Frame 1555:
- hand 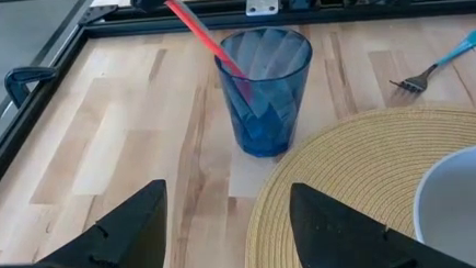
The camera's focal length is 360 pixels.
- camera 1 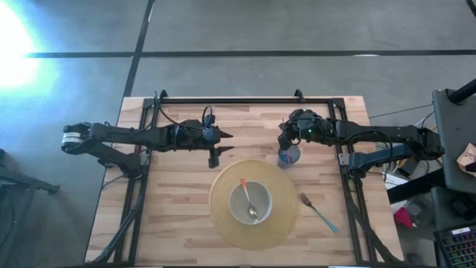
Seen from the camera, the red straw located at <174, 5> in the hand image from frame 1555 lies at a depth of 280 millimetres.
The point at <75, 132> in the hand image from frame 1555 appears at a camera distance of 441 millimetres.
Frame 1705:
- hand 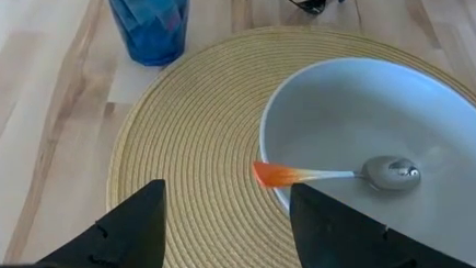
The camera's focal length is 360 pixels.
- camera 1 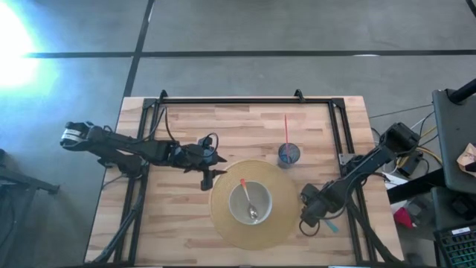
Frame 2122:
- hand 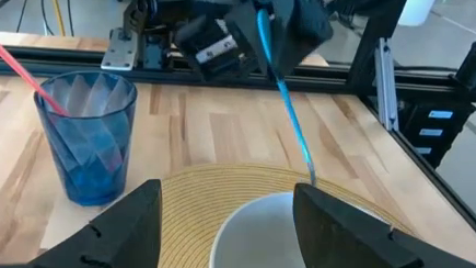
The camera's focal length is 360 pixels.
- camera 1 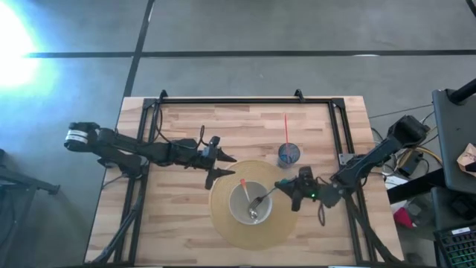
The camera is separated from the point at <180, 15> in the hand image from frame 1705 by 328 millimetres.
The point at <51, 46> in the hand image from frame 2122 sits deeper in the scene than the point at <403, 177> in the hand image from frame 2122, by 150 millimetres.
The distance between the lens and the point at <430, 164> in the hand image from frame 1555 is 369 millimetres.
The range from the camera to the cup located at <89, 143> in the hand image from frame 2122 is 295 millimetres.
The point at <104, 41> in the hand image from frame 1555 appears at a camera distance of 592 millimetres.
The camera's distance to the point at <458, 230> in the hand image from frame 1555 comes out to 309 millimetres.
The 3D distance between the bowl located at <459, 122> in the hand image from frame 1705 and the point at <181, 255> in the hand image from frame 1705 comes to 233 millimetres.
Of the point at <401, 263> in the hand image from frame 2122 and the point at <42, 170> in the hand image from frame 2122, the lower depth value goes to the point at <401, 263> in the hand image from frame 2122.
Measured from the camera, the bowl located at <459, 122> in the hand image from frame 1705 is 287 millimetres away.
